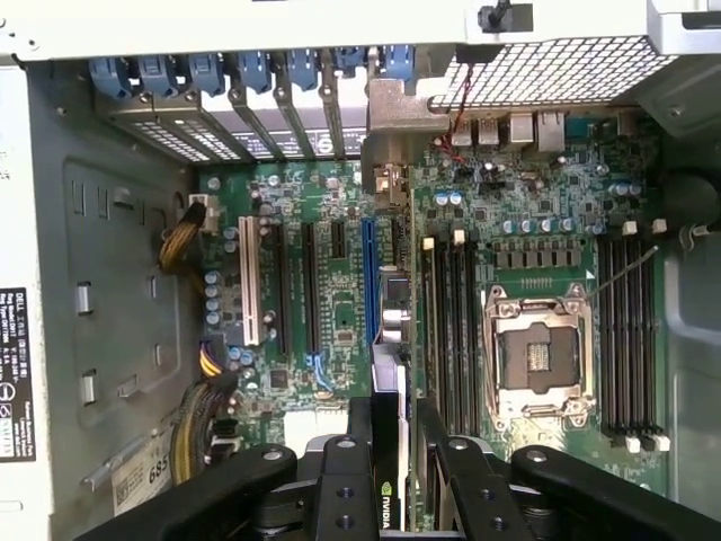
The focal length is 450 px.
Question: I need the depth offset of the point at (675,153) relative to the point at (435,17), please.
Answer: 0.137 m

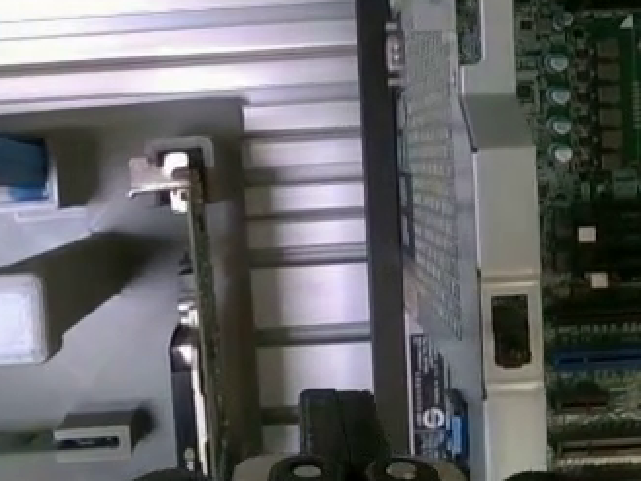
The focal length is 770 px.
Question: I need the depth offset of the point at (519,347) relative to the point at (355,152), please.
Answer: -0.161 m

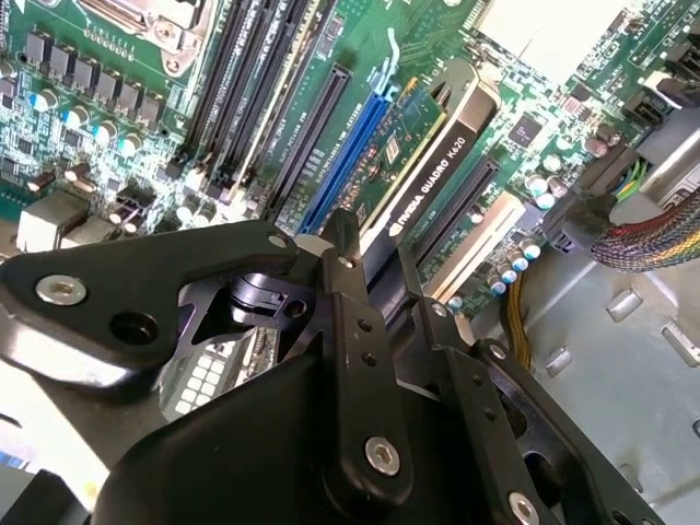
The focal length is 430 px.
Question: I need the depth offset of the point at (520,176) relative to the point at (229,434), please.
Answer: 0.146 m

